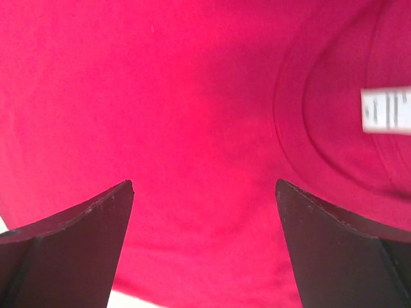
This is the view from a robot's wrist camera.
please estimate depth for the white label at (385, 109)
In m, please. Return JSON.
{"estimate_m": 0.160}
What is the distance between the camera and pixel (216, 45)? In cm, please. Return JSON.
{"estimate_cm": 19.3}
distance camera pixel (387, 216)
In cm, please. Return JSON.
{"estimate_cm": 18.2}
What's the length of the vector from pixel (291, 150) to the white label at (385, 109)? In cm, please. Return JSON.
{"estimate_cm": 6.6}
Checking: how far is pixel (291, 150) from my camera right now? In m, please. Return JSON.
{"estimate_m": 0.196}
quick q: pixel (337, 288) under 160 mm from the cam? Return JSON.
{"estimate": true}
